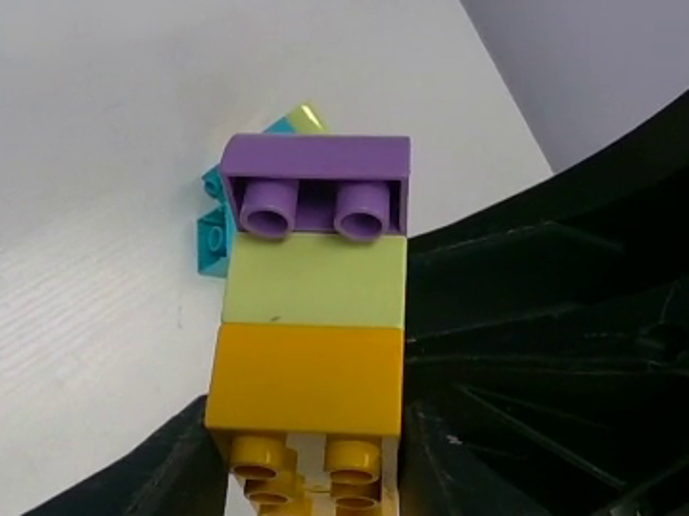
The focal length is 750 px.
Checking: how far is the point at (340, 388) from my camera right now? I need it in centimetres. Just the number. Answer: 11.8
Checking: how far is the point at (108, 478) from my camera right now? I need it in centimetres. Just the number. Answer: 9.8
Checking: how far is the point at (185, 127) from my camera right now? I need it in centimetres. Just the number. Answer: 42.6
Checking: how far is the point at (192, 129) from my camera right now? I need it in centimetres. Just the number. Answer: 42.9
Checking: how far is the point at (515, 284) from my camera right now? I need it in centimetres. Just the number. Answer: 17.7
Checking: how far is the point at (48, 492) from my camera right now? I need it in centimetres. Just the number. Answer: 32.2
